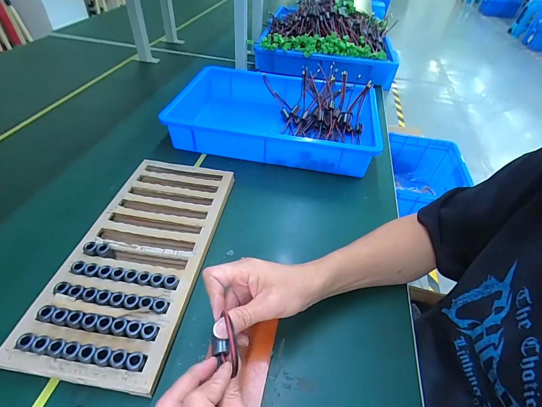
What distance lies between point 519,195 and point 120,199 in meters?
0.514

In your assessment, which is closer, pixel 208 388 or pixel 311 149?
pixel 208 388

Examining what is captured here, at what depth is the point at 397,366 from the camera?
35.8 centimetres

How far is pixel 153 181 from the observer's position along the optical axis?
51.0 centimetres

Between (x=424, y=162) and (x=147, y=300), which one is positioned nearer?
(x=147, y=300)

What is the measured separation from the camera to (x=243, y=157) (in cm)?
59.5

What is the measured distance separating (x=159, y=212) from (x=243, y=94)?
402mm

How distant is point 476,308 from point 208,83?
661 mm

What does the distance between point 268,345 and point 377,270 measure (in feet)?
0.543

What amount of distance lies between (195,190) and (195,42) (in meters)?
0.695

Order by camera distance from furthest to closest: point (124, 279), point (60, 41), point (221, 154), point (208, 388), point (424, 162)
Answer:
point (424, 162), point (60, 41), point (221, 154), point (124, 279), point (208, 388)

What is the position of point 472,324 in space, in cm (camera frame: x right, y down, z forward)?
(21.6, 13.0, 31.5)

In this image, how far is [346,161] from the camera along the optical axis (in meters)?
0.555

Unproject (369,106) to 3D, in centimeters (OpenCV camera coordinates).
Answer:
(24.0, -23.7, 71.4)

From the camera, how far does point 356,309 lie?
0.393 meters

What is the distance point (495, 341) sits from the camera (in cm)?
26.9

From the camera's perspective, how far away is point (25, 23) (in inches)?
63.07

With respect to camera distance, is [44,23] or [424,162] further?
[44,23]

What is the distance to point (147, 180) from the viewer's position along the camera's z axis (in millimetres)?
510

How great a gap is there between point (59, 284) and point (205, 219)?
0.199 metres

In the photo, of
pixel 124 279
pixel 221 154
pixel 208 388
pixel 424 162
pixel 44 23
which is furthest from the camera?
pixel 44 23

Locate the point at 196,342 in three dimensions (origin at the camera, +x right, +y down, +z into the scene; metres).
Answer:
(-0.090, 0.168, 0.353)

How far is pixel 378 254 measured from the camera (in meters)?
0.376
